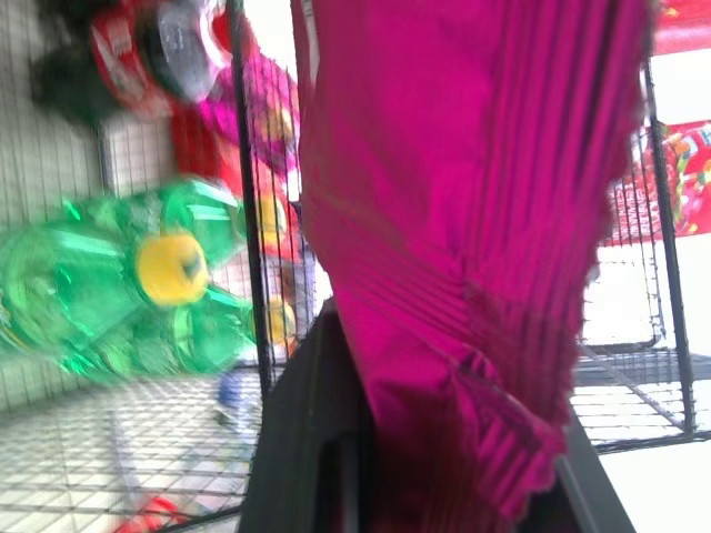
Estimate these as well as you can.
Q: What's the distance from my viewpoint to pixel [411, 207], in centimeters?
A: 6.2cm
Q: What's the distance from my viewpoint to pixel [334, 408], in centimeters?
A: 6.2cm
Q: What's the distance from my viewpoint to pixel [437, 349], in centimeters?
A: 6.2cm
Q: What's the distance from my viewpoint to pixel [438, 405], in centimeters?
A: 6.3cm
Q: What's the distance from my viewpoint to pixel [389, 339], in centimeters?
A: 6.4cm
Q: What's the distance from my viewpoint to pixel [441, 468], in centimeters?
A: 6.3cm
